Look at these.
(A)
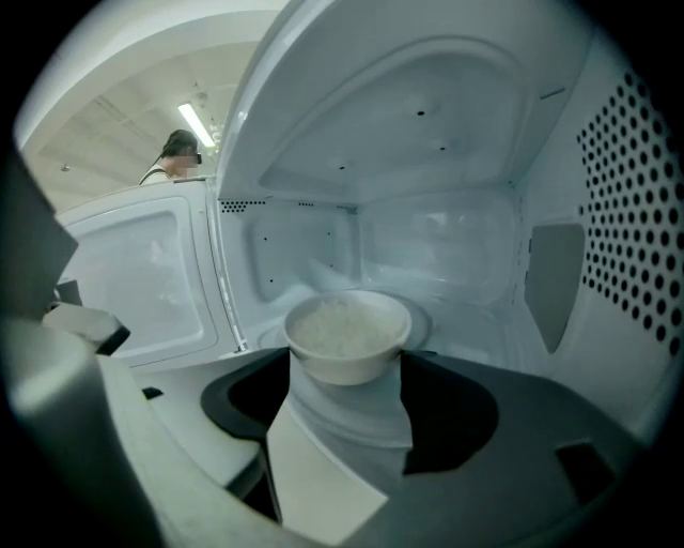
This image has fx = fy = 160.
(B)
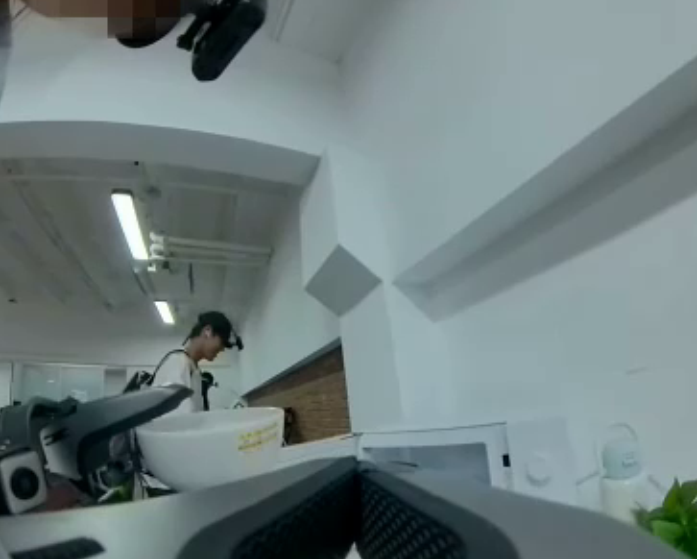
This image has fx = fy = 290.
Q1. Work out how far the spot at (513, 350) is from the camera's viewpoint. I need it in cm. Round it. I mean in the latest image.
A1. 70 cm

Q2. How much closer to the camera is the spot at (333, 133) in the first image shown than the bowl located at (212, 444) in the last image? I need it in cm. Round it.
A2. 4 cm

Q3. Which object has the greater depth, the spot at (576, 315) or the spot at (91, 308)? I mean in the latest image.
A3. The spot at (91, 308)

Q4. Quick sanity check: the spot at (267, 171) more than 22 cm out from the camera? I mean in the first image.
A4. No

